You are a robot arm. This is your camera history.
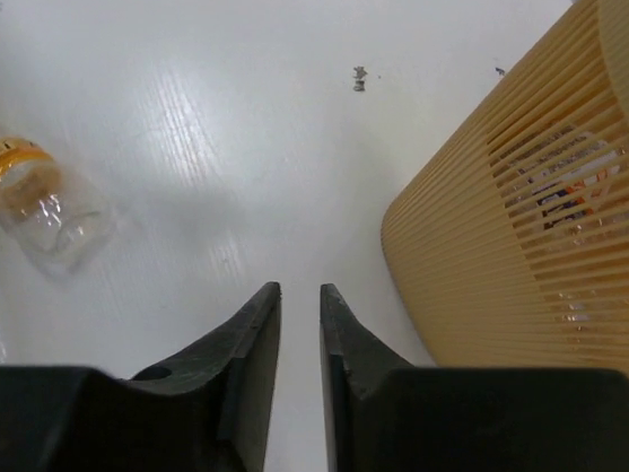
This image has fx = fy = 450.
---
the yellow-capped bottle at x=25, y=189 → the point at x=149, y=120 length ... 0.118 metres
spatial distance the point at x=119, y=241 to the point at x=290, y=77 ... 0.224 metres
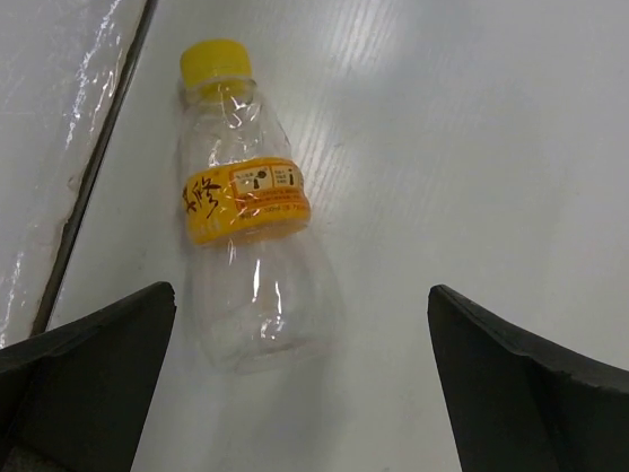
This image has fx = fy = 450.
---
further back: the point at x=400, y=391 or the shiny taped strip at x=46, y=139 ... the point at x=400, y=391
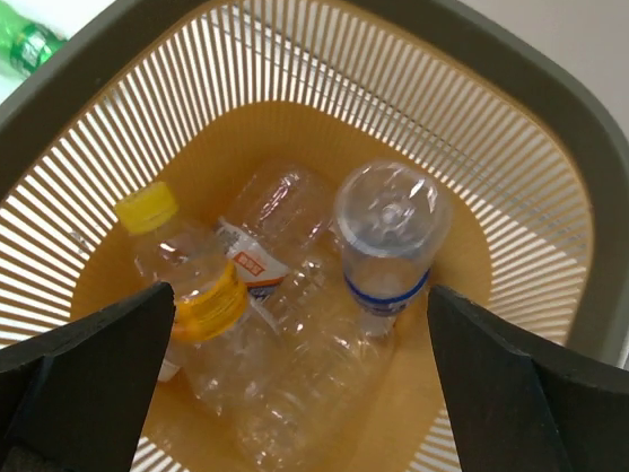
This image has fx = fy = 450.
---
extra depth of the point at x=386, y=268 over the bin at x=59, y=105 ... 0.065 metres
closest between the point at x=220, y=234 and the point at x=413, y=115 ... the point at x=413, y=115
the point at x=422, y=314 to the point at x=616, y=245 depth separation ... 0.139 metres
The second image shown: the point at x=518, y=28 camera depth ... 0.256 metres
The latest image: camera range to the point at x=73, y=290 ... 0.235 metres
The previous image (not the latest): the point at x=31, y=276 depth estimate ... 0.215 metres
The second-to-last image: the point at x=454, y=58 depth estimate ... 0.251 metres
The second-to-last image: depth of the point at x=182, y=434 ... 0.231 metres
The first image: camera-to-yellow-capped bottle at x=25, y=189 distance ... 0.337 metres
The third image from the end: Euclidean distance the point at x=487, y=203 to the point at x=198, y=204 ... 0.250 metres
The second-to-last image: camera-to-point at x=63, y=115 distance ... 0.215 metres
